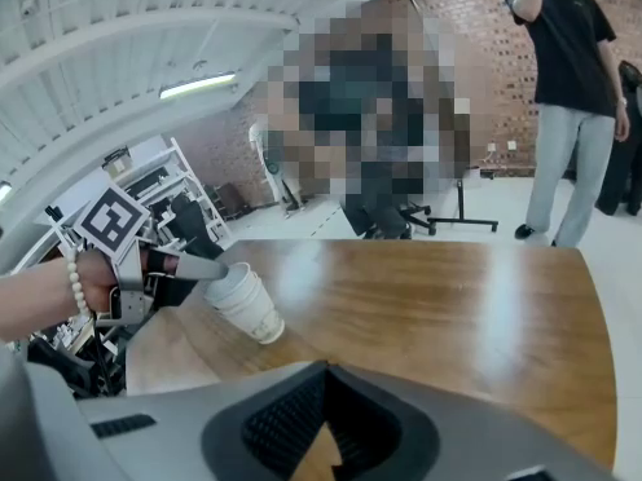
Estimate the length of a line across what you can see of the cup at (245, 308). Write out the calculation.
True span ≈ 6.7 cm
Opposite edges: (229, 321), (267, 291)
Span in pixels = √((267 - 229)² + (321 - 291)²) = 48 px
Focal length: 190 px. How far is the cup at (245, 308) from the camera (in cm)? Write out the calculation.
Depth = focal length · true span / span in pixels = 190 · 6.7 / 48 = 26.5 cm
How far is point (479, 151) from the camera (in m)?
1.779
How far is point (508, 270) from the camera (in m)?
0.216
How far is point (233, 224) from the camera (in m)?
4.752
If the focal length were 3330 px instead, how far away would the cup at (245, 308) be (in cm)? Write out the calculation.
Depth = focal length · true span / span in pixels = 3330 · 6.7 / 48 = 464.8 cm
